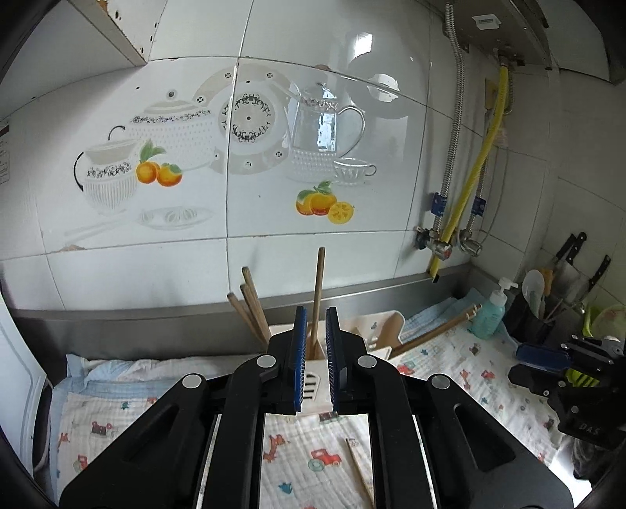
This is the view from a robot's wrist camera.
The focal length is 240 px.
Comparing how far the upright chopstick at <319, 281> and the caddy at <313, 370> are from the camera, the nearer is the caddy.
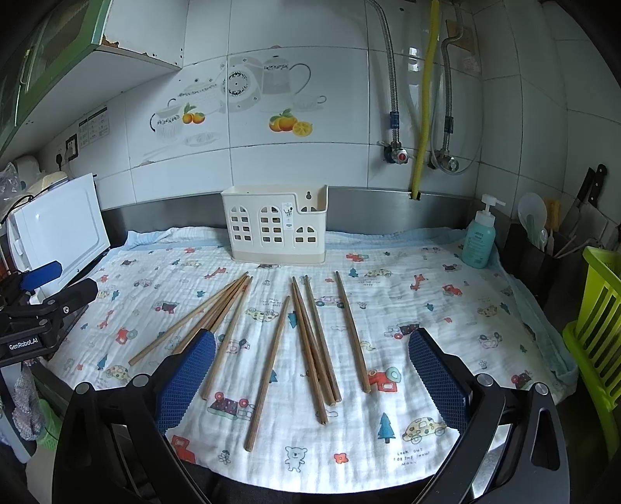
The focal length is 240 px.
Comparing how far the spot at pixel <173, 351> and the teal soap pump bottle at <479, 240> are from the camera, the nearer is the spot at pixel <173, 351>.
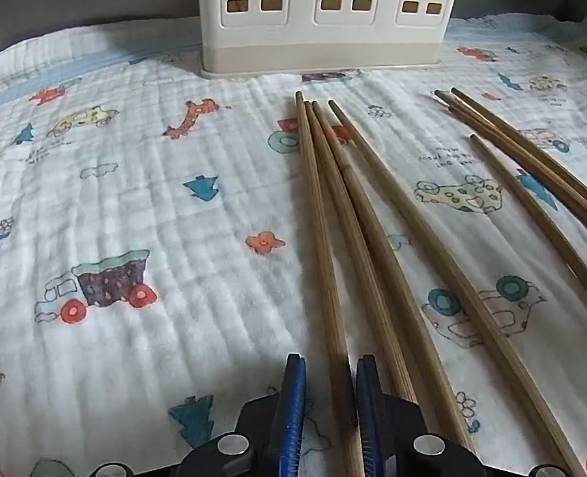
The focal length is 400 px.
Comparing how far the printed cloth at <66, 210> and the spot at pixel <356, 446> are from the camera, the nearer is the spot at pixel <356, 446>.
